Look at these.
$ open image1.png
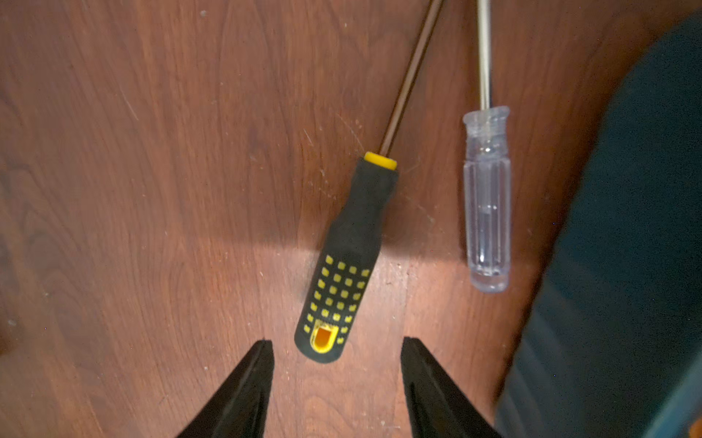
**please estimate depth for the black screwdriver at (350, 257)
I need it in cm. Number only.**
10.4

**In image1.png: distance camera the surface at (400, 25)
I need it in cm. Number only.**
10.0

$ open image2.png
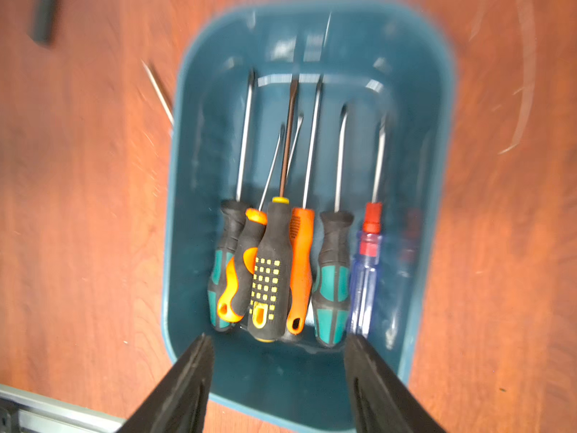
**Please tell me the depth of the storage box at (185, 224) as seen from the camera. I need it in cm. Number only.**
18.0

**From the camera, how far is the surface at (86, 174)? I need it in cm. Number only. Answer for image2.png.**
24.9

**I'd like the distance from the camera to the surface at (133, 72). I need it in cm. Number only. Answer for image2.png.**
22.7

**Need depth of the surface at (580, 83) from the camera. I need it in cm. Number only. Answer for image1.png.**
10.0

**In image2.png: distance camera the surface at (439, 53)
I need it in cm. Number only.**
12.1

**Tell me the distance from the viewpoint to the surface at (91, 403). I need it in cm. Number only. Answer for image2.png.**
27.8

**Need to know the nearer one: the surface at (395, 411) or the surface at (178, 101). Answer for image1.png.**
surface at (178, 101)

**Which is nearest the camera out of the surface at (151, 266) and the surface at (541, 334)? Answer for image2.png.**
surface at (541, 334)

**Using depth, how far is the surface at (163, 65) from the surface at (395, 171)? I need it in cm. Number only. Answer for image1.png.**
11.3

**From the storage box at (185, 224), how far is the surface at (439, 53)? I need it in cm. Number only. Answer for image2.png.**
18.2

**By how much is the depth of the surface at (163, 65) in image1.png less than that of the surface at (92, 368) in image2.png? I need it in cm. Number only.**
16.1

